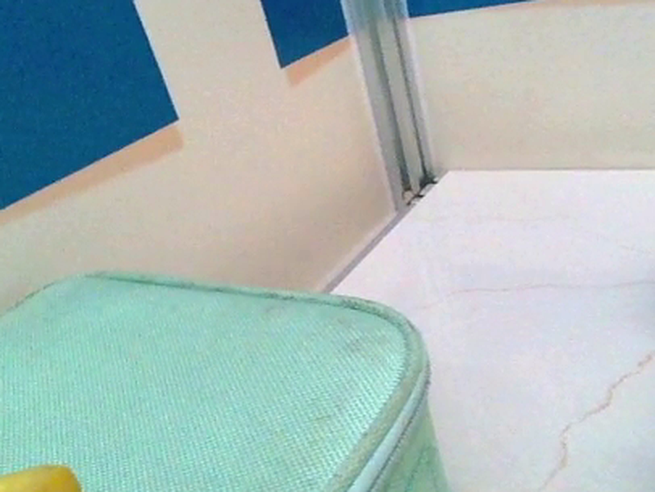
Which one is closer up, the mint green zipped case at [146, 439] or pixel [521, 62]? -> The mint green zipped case at [146, 439]
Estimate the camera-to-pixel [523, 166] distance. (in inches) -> 22.1 inches
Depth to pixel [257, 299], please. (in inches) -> 9.7 inches
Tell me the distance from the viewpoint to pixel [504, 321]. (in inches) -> 13.6 inches
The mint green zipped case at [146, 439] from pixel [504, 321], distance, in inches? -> 8.4 inches
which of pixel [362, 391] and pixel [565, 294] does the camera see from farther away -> Pixel [565, 294]
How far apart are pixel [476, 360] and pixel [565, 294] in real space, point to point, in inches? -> 2.9 inches
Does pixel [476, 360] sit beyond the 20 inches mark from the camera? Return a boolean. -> False
